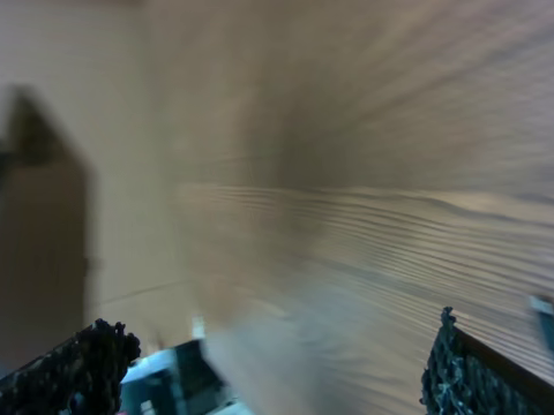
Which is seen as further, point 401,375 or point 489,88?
point 401,375

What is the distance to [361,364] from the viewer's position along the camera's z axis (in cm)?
36.0

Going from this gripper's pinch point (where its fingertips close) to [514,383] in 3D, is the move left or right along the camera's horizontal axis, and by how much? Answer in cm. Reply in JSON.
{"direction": "right", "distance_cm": 4.0}

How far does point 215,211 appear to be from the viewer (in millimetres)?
625

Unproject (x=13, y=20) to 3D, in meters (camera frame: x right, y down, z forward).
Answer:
(-0.496, -0.353, 0.701)

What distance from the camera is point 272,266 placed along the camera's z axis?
0.481m

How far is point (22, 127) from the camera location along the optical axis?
0.186m

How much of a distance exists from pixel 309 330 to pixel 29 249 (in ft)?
1.080

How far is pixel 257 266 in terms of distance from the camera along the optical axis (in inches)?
20.47

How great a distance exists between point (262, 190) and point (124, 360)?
1.233 feet

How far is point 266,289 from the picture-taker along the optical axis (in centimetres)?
51.2

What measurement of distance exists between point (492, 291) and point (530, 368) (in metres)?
0.047

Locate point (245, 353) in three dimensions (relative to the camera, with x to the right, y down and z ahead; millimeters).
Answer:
(-54, 249, 641)

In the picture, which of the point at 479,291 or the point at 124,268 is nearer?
the point at 479,291

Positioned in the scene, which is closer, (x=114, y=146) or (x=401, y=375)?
(x=401, y=375)

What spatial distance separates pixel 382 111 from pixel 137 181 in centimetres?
67.1

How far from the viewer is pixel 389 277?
0.993 feet

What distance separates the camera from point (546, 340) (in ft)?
0.674

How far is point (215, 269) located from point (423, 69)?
532 mm

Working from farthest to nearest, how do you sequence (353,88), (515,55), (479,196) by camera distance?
(353,88), (479,196), (515,55)

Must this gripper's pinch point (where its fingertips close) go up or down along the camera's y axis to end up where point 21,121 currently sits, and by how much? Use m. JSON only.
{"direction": "up", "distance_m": 0.077}

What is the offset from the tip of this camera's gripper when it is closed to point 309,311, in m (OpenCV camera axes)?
(0.037, 0.084, 0.330)

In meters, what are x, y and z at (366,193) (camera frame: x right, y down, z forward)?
(0.073, -0.012, 0.307)

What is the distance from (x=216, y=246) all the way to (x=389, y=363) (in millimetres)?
394

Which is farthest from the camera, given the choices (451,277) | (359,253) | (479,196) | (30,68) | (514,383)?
(30,68)

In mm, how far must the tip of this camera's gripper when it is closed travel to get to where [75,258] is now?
159

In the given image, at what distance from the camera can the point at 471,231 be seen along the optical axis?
23.3 centimetres
